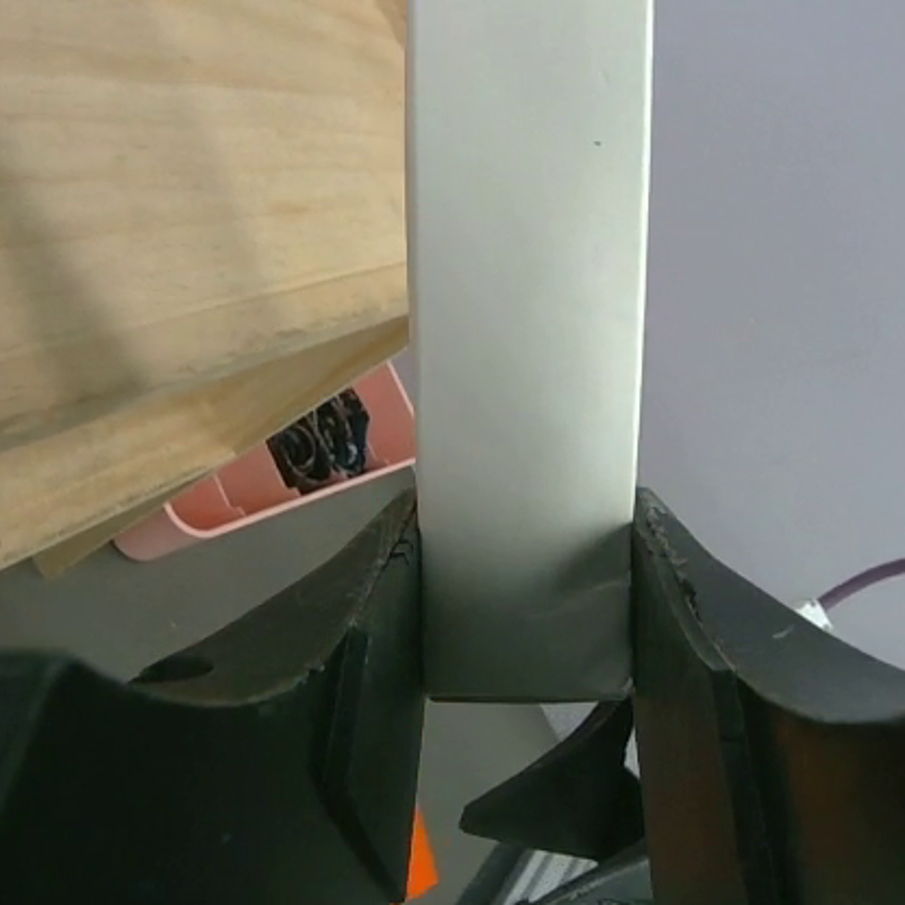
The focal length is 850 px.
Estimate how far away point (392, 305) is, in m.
0.266
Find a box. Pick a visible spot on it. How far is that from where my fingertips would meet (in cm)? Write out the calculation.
Where the fingertips would meet: at (527, 505), depth ≈ 14.9 cm
Box: at (531, 242), depth ≈ 11.5 cm
Ahead = object depth - fingertip depth = 11.5 - 14.9 = -3.4 cm
Right of the fingertips ≈ 0.0 cm
Down from the fingertips ≈ -4.0 cm
Distance = √(ahead² + right² + down²) = √((-3.4)² + 0.0² + (-4.0)²) = 5.2 cm
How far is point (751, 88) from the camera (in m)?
0.745
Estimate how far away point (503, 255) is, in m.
0.115
